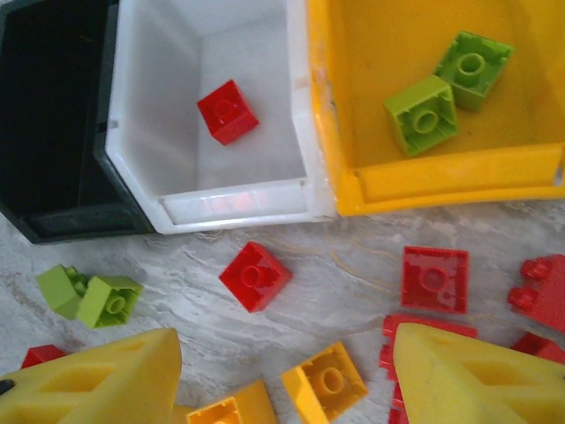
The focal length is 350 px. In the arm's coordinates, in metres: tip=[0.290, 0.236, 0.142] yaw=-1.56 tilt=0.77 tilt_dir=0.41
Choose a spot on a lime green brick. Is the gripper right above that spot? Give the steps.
Lime green brick: at (109, 302)
Spot straight below the gripper: (362, 319)
Offset right in the image ≈ -0.168 m
Offset up in the image ≈ 0.013 m
Image right, in the arm's axes = (cos(yaw), sin(yaw)) = (cos(-1.56), sin(-1.56)) = (0.011, -1.000)
Image up, in the arm's axes = (-sin(yaw), cos(yaw)) = (1.000, 0.011)
Move = offset right × image right + offset up × image up = -0.168 × (0.011, -1.000) + 0.013 × (1.000, 0.011) = (0.011, 0.168) m
Goal = tip + move = (0.290, 0.236) + (0.011, 0.168) = (0.301, 0.404) m
Distance to move = √(0.011² + 0.168²) = 0.168 m
Lined up (within 0.02 m)? 0.168 ≥ 0.02, so no
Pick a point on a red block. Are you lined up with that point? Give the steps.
Red block: at (226, 112)
Spot straight below the gripper: (362, 319)
Offset right in the image ≈ -0.077 m
Offset up in the image ≈ 0.140 m
Image right, in the arm's axes = (cos(yaw), sin(yaw)) = (cos(-1.56), sin(-1.56)) = (0.011, -1.000)
Image up, in the arm's axes = (-sin(yaw), cos(yaw)) = (1.000, 0.011)
Move = offset right × image right + offset up × image up = -0.077 × (0.011, -1.000) + 0.140 × (1.000, 0.011) = (0.139, 0.079) m
Goal = tip + move = (0.290, 0.236) + (0.139, 0.079) = (0.429, 0.315) m
Distance to move = √(0.139² + 0.079²) = 0.160 m
Lined up (within 0.02 m)? 0.160 ≥ 0.02, so no
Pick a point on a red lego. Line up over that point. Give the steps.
Red lego: at (434, 273)
Spot straight below the gripper: (362, 319)
Offset right in the image ≈ 0.043 m
Offset up in the image ≈ 0.024 m
Image right, in the arm's axes = (cos(yaw), sin(yaw)) = (cos(-1.56), sin(-1.56)) = (0.011, -1.000)
Image up, in the arm's axes = (-sin(yaw), cos(yaw)) = (1.000, 0.011)
Move = offset right × image right + offset up × image up = 0.043 × (0.011, -1.000) + 0.024 × (1.000, 0.011) = (0.024, -0.043) m
Goal = tip + move = (0.290, 0.236) + (0.024, -0.043) = (0.314, 0.193) m
Distance to move = √(0.024² + (-0.043)²) = 0.049 m
Lined up before moving (within 0.02 m)? 0.049 ≥ 0.02, so no
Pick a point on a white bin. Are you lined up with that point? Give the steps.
White bin: at (179, 48)
Spot straight below the gripper: (362, 319)
Offset right in the image ≈ -0.109 m
Offset up in the image ≈ 0.192 m
Image right, in the arm's axes = (cos(yaw), sin(yaw)) = (cos(-1.56), sin(-1.56)) = (0.011, -1.000)
Image up, in the arm's axes = (-sin(yaw), cos(yaw)) = (1.000, 0.011)
Move = offset right × image right + offset up × image up = -0.109 × (0.011, -1.000) + 0.192 × (1.000, 0.011) = (0.191, 0.111) m
Goal = tip + move = (0.290, 0.236) + (0.191, 0.111) = (0.481, 0.347) m
Distance to move = √(0.191² + 0.111²) = 0.221 m
Lined up (within 0.02 m)? 0.221 ≥ 0.02, so no
